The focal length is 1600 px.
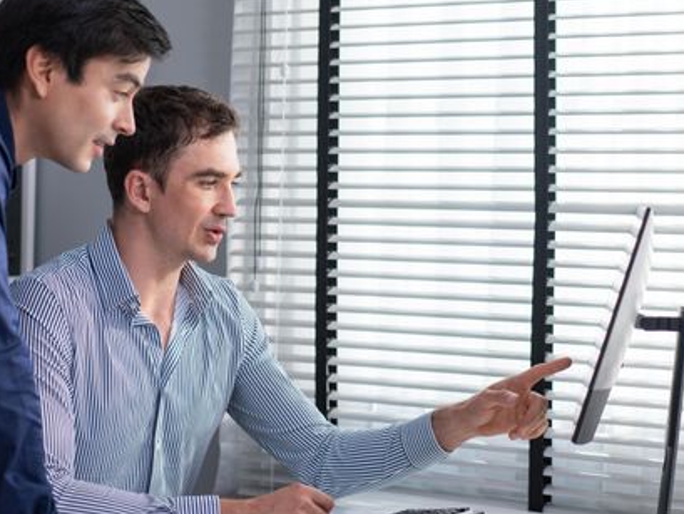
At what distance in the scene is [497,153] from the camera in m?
3.21

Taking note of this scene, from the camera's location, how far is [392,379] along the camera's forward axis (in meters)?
3.33

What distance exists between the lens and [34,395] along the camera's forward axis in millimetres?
1854

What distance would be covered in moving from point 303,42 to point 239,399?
99 cm

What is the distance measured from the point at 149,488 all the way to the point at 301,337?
3.15 feet

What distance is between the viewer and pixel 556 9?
3142 mm

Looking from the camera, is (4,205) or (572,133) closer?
(4,205)

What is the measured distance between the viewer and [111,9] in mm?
2042

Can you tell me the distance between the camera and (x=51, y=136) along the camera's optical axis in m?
2.06

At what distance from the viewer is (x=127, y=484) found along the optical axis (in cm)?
249

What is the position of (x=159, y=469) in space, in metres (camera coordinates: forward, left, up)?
(2.52, 0.29, -0.33)

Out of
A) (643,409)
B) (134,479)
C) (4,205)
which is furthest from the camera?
(643,409)

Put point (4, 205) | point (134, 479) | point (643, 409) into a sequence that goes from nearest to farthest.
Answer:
point (4, 205), point (134, 479), point (643, 409)

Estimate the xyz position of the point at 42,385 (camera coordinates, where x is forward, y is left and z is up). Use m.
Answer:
(2.33, 0.44, -0.19)

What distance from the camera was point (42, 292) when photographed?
2423mm

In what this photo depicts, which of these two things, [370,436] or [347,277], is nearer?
[370,436]

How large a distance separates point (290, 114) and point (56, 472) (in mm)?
1359

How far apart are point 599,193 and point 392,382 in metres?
0.59

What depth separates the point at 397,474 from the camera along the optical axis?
8.56 feet

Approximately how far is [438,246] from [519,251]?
178 mm

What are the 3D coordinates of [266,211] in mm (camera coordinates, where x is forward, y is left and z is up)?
(3439, 162, 97)

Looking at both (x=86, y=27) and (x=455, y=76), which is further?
(x=455, y=76)

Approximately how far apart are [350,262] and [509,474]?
1.82ft
